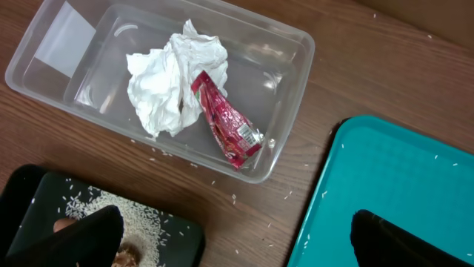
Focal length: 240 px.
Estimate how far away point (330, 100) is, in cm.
37.8
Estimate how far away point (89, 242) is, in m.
0.075
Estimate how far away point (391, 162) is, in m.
0.358
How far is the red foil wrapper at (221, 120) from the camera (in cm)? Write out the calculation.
True size ≈ 13.0 cm
Edge pixels: (191, 86), (252, 155)
Size in pixels = √((252 − 191)² + (155 − 86)²) = 92 px
Depth = focal length × true size ÷ size in pixels = 240 × 13.0 ÷ 92 = 33.9 cm
